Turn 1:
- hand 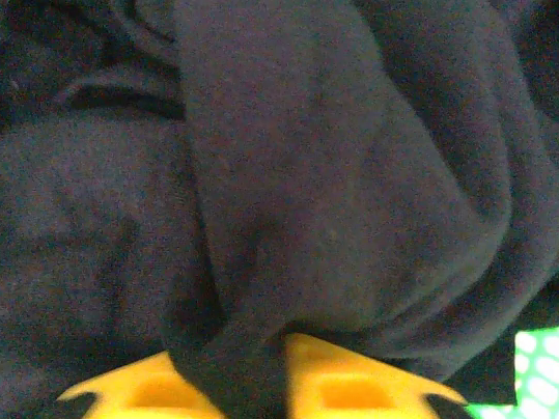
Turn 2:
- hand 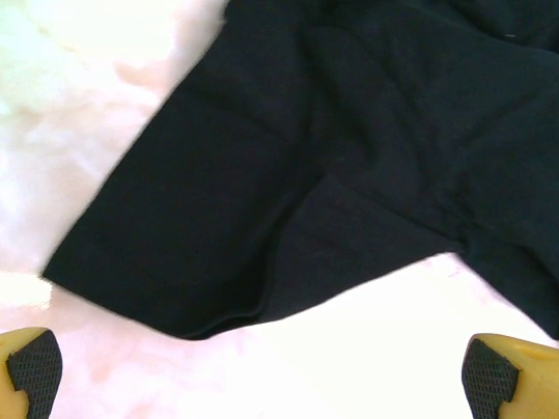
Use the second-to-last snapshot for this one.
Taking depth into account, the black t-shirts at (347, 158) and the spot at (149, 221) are 0.046 m apart.
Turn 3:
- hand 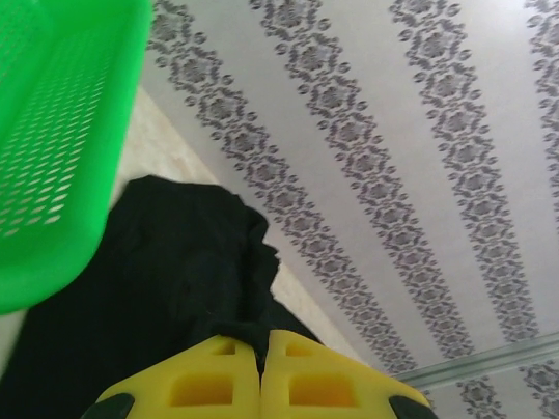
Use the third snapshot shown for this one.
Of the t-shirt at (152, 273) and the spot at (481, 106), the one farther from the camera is the spot at (481, 106).
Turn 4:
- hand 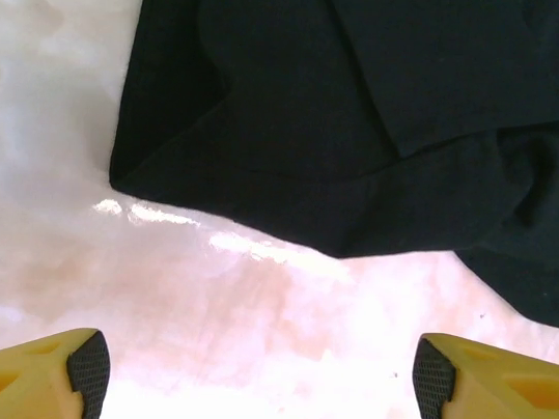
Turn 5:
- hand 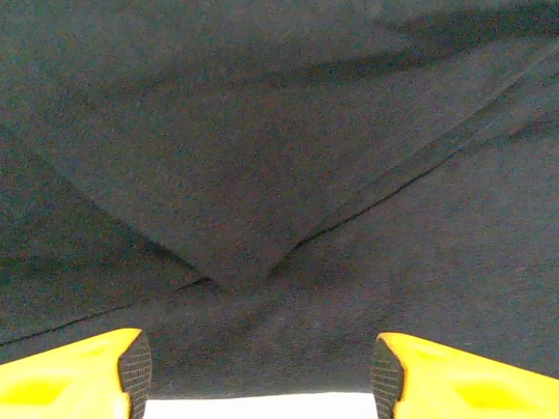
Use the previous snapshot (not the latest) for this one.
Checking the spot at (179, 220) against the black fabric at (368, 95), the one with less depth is the spot at (179, 220).
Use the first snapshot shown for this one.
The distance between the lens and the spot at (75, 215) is 0.092 m.
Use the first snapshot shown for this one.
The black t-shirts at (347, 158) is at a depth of 0.080 m.
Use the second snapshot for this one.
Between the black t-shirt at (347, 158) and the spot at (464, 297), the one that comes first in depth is the black t-shirt at (347, 158).
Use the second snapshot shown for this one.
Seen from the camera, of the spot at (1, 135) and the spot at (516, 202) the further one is the spot at (516, 202).
